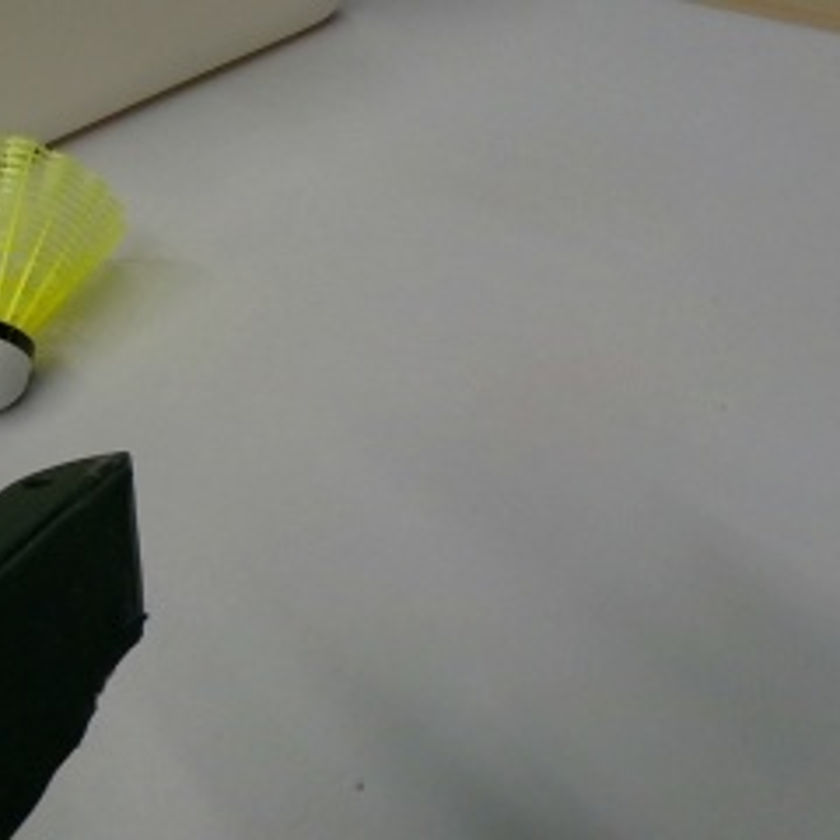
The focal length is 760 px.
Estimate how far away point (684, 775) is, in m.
0.15
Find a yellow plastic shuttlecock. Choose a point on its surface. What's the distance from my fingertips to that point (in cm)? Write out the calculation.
Where the fingertips would meet: at (493, 464), depth ≈ 11.2 cm
Yellow plastic shuttlecock: at (22, 218), depth ≈ 23.6 cm
Forward = object depth - fingertip depth = 23.6 - 11.2 = 12.4 cm
Right of the fingertips ≈ -13.7 cm
Down from the fingertips ≈ -6.9 cm
Total distance = √(forward² + right² + down²) = √(12.4² + (-13.7)² + (-6.9)²) = 19.7 cm
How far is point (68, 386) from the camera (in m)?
0.24
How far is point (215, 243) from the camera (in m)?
0.29
